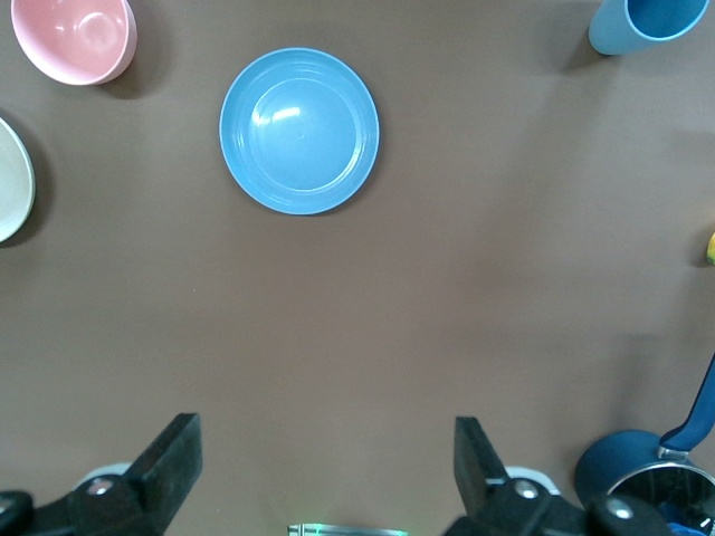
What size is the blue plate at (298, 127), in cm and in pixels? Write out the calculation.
Actual size: about 20.0 cm
Edge pixels: (298, 48), (298, 213)
Size in pixels = 213 - 48 = 165 px
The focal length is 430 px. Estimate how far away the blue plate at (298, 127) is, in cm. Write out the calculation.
Depth = focal length * actual size / size in pixels = 430 * 20.0 / 165 = 52.1 cm
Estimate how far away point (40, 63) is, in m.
0.506
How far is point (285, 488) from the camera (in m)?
0.674
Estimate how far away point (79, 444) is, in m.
0.677
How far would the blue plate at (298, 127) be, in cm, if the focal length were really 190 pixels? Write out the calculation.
Depth = focal length * actual size / size in pixels = 190 * 20.0 / 165 = 23.0 cm
